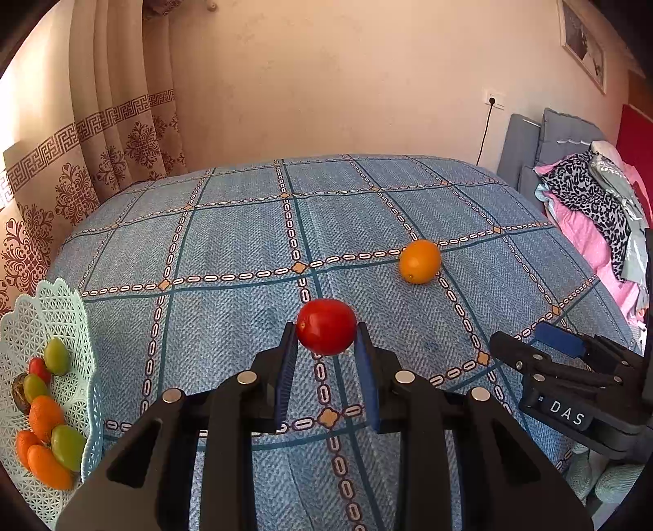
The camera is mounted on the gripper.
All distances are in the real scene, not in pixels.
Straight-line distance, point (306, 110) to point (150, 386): 102 cm.
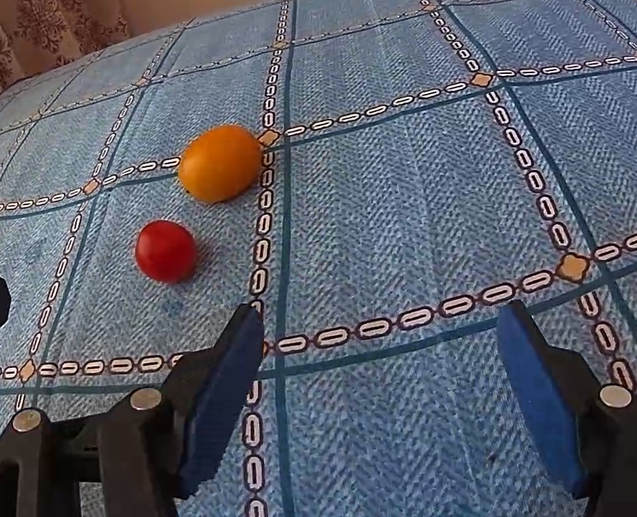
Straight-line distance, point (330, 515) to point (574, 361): 9 cm.
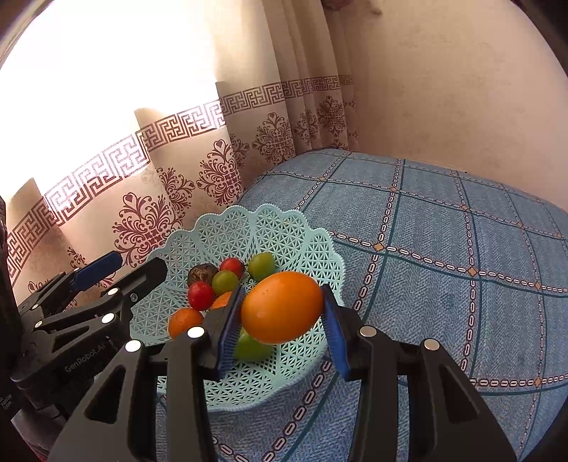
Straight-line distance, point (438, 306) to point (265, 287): 18 cm.
